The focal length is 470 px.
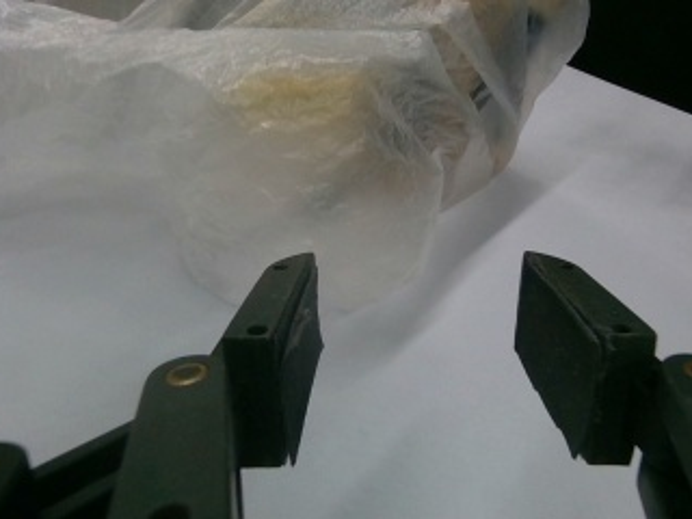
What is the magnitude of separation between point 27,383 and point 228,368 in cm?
14.1

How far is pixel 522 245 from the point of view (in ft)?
0.908

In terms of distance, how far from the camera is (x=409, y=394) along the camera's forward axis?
18.9 cm

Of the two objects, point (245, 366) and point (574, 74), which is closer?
point (245, 366)

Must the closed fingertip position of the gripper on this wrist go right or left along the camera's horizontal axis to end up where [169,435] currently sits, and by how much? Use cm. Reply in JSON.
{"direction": "left", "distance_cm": 3.8}

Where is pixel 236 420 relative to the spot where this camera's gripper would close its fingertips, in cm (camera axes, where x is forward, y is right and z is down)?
(-4.0, -3.3, 1.7)

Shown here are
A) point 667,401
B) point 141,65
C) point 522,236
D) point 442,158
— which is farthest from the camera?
point 522,236

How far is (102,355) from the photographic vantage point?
0.186 meters

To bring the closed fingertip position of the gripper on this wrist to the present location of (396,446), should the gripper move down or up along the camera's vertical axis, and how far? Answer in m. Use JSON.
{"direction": "down", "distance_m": 0.061}

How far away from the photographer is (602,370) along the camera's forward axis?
0.227 feet

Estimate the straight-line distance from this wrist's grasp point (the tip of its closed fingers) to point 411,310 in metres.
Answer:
0.114

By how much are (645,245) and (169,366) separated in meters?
0.317

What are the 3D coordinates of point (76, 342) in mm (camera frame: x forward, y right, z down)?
(189, -105, 32)

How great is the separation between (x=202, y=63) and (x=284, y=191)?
4.6cm

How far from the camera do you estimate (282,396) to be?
7.4cm

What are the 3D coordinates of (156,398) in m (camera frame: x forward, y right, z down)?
(0.064, -0.025, 0.019)

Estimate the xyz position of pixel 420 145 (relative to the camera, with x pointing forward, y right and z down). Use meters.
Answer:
(0.190, 0.031, -0.046)

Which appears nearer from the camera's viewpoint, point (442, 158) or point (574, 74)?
point (442, 158)

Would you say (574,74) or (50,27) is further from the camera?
(574,74)

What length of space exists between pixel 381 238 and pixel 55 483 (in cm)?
13.9

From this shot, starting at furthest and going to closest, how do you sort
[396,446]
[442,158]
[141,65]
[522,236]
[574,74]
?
[574,74] → [522,236] → [442,158] → [396,446] → [141,65]

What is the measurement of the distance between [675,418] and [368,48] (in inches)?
5.77

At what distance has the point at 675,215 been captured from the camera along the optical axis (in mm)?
333

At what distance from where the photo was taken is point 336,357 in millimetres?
198

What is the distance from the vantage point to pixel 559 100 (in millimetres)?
492

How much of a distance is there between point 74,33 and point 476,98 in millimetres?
168

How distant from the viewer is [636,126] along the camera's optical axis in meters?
0.463
